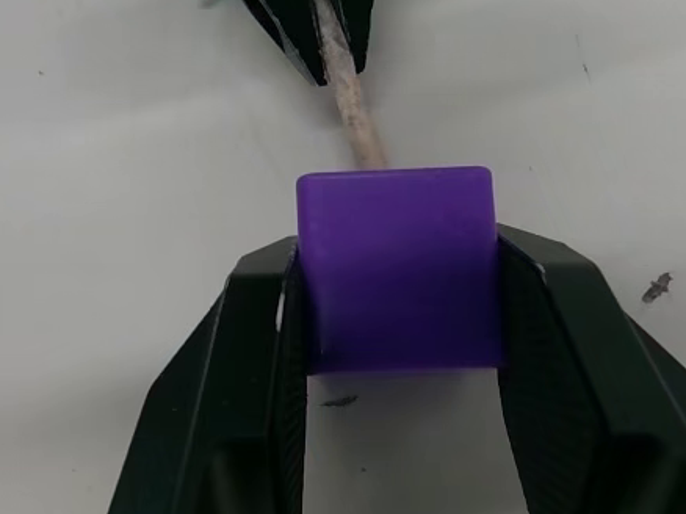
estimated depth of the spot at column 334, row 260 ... 8.4 centimeters
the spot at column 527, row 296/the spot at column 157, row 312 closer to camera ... the spot at column 527, row 296
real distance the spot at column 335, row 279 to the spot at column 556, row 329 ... 2.9 centimeters
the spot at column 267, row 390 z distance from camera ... 6.4 centimeters
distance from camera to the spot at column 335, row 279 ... 8.4 centimeters
